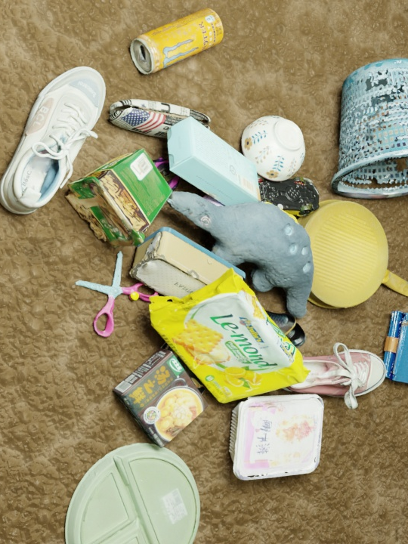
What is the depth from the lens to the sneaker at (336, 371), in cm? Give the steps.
Edge pixels: (303, 357), (383, 382)
Actual span parallel to the image plane ≈ 14.8 cm
Apparent span = √((383 - 303)² + (382 - 357)²) = 84 px
Focal length ≈ 690 px
Depth = focal length × actual span / apparent span = 690 × 14.8 / 84 = 121.6 cm
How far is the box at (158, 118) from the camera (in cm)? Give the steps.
Edge pixels: (109, 109), (208, 126)
Actual span parallel to the image plane ≈ 15.4 cm
Apparent span = √((208 - 109)² + (126 - 109)²) = 100 px
Depth = focal length × actual span / apparent span = 690 × 15.4 / 100 = 106.3 cm
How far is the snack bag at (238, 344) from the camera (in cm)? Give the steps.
Edge pixels: (151, 298), (307, 373)
Actual span parallel to the image plane ≈ 26.7 cm
Apparent span = √((307 - 151)² + (373 - 298)²) = 173 px
Depth = focal length × actual span / apparent span = 690 × 26.7 / 173 = 106.5 cm
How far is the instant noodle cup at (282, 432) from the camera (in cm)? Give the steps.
Edge pixels: (229, 436), (322, 436)
Actual span parallel to the image plane ≈ 15.5 cm
Apparent span = 322 - 229 = 93 px
Depth = focal length × actual span / apparent span = 690 × 15.5 / 93 = 115.0 cm
